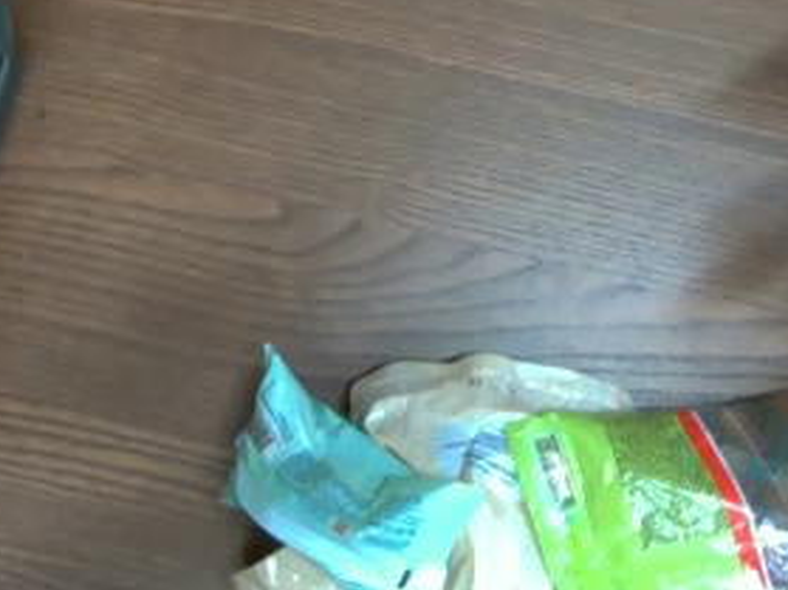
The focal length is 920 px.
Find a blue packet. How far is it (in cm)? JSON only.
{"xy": [368, 515], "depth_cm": 37.1}
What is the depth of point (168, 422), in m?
0.441
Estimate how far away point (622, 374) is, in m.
0.461
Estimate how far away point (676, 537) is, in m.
0.392
